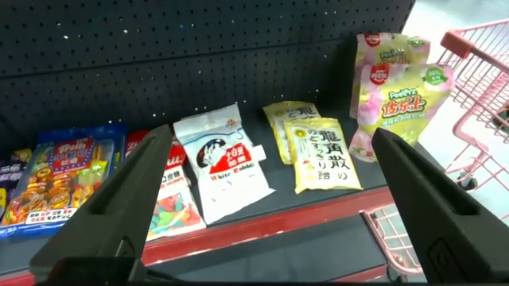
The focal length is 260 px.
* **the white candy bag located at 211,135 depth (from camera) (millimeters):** 525
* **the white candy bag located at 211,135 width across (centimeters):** 12.4
